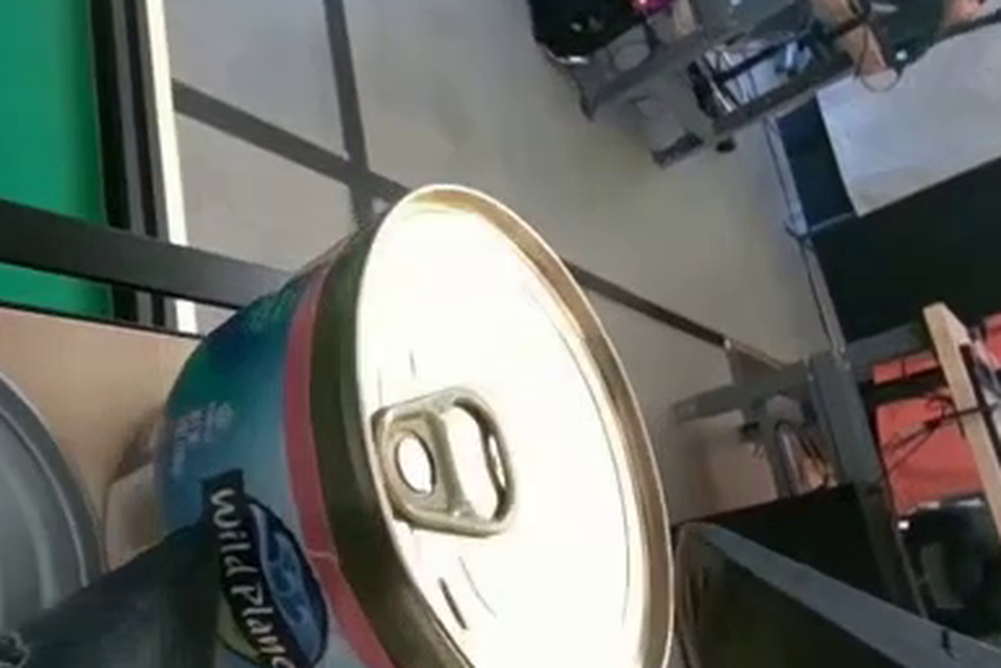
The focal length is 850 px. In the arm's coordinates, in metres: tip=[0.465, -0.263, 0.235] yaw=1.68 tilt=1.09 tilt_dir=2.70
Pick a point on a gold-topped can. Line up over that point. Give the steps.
Gold-topped can: at (456, 484)
Spot straight below the gripper: (442, 578)
Error right in the picture ≈ 0.003 m
Error up in the picture ≈ 0.015 m
Picture right, in the arm's axes = (cos(yaw), sin(yaw)) = (cos(1.68), sin(1.68)) = (-0.109, 0.994)
Picture up, in the arm's axes = (-sin(yaw), cos(yaw)) = (-0.994, -0.109)
Move = error right × picture right + error up × picture up = 0.003 × (-0.109, 0.994) + 0.015 × (-0.994, -0.109) = (-0.015, 0.001) m
New position = tip + move = (0.465, -0.263) + (-0.015, 0.001) = (0.450, -0.262) m
Distance to move = √((-0.015)² + 0.001²) = 0.015 m
Lined up before the move (within 0.02 m)? 0.015 < 0.02, so yes
